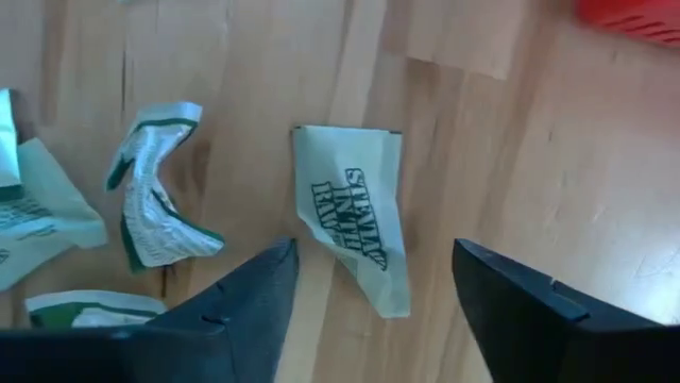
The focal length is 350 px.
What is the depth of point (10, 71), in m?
0.094
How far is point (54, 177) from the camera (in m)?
0.095
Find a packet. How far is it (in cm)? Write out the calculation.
Pixel: (345, 155)
Edges: (306, 224), (399, 219)
Apparent size = sqrt((399 - 306)^2 + (224 - 219)^2) = 93 px
True size: about 2.9 cm
Distance = focal length * true size / apparent size = 350 * 2.9 / 93 = 10.9 cm
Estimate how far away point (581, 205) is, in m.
0.120
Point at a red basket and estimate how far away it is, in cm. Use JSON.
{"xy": [645, 19], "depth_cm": 10.0}
